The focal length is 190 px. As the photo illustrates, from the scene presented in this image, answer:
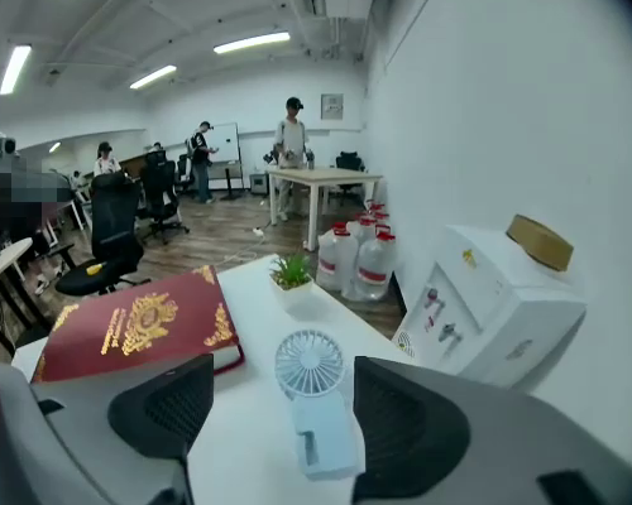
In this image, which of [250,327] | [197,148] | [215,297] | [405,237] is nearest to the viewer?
[215,297]

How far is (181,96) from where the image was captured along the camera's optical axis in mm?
3442

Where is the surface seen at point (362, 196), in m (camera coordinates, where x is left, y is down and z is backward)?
(-0.972, -1.167, -3.979)

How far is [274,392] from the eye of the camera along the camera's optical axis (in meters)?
0.169

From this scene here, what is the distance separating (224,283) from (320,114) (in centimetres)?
450.7

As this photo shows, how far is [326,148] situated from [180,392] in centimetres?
465.4

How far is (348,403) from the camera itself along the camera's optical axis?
0.547 ft

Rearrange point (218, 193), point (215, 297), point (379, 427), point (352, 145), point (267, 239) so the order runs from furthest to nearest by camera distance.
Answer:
point (218, 193)
point (352, 145)
point (267, 239)
point (215, 297)
point (379, 427)

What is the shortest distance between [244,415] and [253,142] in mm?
4981

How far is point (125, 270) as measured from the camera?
0.933 metres

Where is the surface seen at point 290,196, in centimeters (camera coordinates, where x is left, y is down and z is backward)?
(38.3, -86.9, -289.3)

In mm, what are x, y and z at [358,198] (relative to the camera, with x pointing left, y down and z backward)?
(-947, -1185, -4237)

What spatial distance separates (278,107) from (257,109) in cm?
49.5

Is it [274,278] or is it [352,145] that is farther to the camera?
[352,145]

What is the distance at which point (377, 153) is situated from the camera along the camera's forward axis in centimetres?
258.2

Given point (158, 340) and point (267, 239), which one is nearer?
point (158, 340)

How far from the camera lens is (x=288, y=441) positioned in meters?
0.127

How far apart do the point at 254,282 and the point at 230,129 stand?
16.103 ft

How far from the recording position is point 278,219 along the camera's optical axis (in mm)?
2920

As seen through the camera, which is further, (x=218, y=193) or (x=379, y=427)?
(x=218, y=193)

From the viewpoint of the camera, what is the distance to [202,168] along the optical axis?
139.91 inches

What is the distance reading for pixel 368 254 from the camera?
1.330 metres

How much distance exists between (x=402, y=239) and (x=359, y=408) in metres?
1.617
